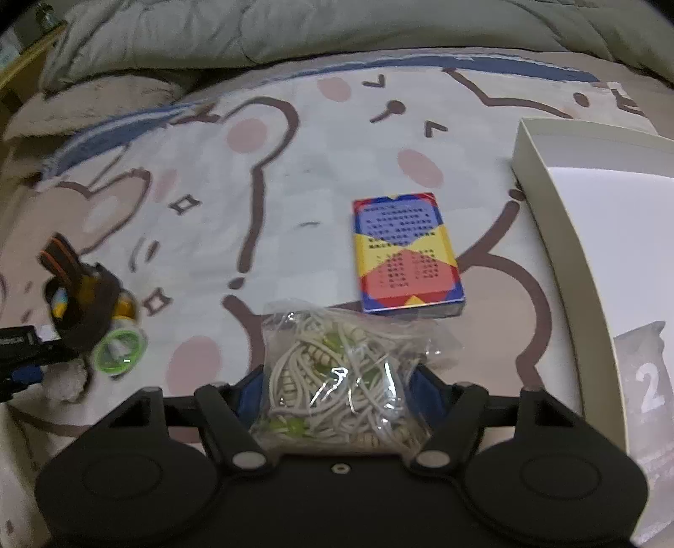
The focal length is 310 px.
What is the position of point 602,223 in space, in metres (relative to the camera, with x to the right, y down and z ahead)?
(0.206, -0.054, 0.182)

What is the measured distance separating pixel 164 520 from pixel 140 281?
26.0 centimetres

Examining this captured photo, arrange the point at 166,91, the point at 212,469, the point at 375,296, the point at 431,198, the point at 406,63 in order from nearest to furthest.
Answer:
1. the point at 212,469
2. the point at 375,296
3. the point at 431,198
4. the point at 406,63
5. the point at 166,91

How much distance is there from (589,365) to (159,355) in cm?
28.2

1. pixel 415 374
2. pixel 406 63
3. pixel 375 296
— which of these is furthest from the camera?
pixel 406 63

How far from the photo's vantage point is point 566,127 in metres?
0.18

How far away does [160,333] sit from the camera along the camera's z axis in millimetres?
210

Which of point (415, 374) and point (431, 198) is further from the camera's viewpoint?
point (431, 198)

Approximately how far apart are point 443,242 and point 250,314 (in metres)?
0.13

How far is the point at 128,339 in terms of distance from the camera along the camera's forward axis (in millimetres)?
193

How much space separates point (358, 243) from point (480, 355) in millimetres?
101

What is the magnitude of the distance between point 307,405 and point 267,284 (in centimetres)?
10.9

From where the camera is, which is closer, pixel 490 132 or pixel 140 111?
pixel 490 132

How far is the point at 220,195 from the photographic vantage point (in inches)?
10.16

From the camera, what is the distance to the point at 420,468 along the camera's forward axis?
5.3 centimetres

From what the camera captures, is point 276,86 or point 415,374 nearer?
point 415,374

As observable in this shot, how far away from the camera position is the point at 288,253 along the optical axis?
22.0 cm

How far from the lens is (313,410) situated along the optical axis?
0.12 meters

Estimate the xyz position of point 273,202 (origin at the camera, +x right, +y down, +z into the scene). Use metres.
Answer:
(-0.057, -0.073, 0.243)

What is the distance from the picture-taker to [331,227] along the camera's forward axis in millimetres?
223

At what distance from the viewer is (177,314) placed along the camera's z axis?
0.21 metres

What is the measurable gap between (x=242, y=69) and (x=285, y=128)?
1.014ft

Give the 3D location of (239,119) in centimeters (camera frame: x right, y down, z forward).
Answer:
(-11.1, -18.3, 28.4)
